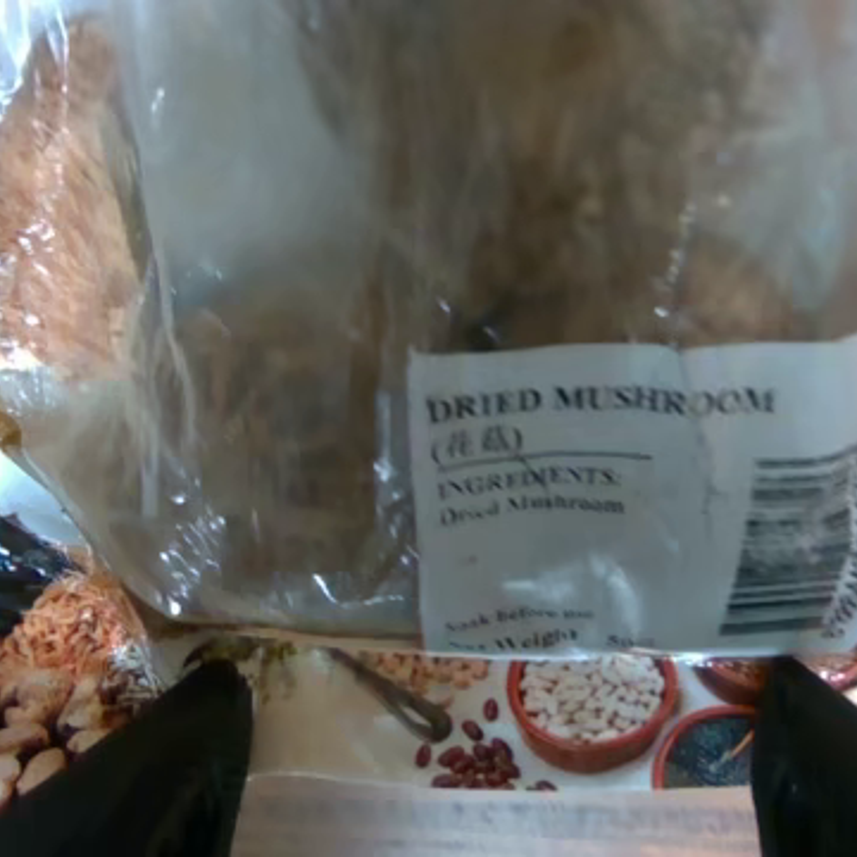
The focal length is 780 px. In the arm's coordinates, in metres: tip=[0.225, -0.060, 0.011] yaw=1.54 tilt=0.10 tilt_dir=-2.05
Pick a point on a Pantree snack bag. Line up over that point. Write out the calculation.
Pantree snack bag: at (405, 282)
Going straight down, the gripper lands at: (482, 704)
Offset right in the picture ≈ -0.007 m
Offset up in the picture ≈ 0.054 m
Picture right, in the arm's axes = (cos(yaw), sin(yaw)) = (cos(1.54), sin(1.54)) = (0.031, 1.000)
Picture up, in the arm's axes = (-sin(yaw), cos(yaw)) = (-1.000, 0.031)
Move = offset right × picture right + offset up × picture up = -0.007 × (0.031, 1.000) + 0.054 × (-1.000, 0.031) = (-0.054, -0.005) m
Goal = tip + move = (0.225, -0.060) + (-0.054, -0.005) = (0.171, -0.065) m
Length of the move = √((-0.054)² + (-0.005)²) = 0.054 m
Lined up before the move (within 0.02 m)? 0.054 ≥ 0.02, so no
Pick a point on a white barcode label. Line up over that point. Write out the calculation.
White barcode label: at (655, 484)
Going straight down, the gripper lands at: (482, 704)
Offset right in the picture ≈ 0.016 m
Offset up in the picture ≈ 0.037 m
Picture right, in the arm's axes = (cos(yaw), sin(yaw)) = (cos(1.54), sin(1.54)) = (0.031, 1.000)
Picture up, in the arm's axes = (-sin(yaw), cos(yaw)) = (-1.000, 0.031)
Move = offset right × picture right + offset up × picture up = 0.016 × (0.031, 1.000) + 0.037 × (-1.000, 0.031) = (-0.037, 0.017) m
Goal = tip + move = (0.225, -0.060) + (-0.037, 0.017) = (0.188, -0.043) m
Length of the move = √((-0.037)² + 0.017²) = 0.041 m
Lined up before the move (within 0.02 m)? 0.041 ≥ 0.02, so no
